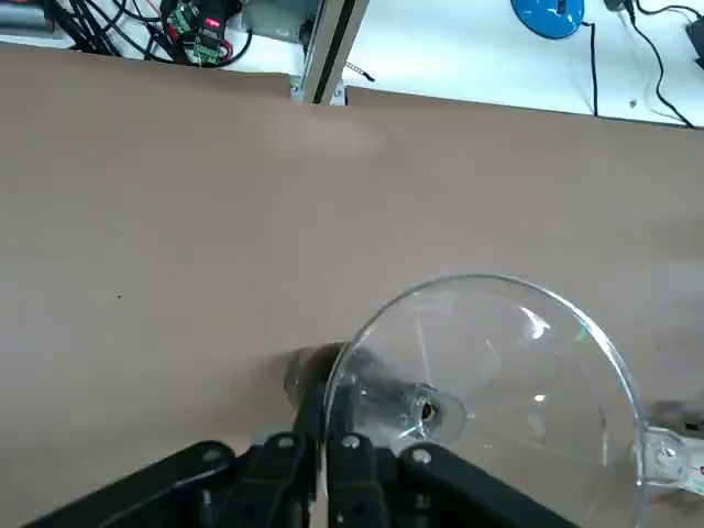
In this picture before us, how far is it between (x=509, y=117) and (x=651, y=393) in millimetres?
463

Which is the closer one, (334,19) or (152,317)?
(334,19)

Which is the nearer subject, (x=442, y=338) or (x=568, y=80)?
(x=442, y=338)

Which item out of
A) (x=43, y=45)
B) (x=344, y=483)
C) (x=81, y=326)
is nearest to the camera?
(x=344, y=483)

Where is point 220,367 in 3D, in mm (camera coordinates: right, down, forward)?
(-151, 110, 481)

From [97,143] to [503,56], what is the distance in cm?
59.9

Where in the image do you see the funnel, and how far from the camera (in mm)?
(485, 374), 179 mm

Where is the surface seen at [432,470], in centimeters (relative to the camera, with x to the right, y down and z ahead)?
(1.8, 4.6, 9.8)

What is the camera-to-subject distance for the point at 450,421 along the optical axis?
7.04 inches

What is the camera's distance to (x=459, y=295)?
0.178 meters

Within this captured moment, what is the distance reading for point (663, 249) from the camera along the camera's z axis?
2.244 ft

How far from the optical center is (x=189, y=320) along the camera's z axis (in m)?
0.482

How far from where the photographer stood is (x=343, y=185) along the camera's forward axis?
560 mm

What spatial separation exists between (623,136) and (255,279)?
0.647 m

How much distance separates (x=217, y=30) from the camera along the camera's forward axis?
20.97 inches

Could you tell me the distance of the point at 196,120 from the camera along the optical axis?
527mm

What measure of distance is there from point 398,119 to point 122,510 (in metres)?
0.590

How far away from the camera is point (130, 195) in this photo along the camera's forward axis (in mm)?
491
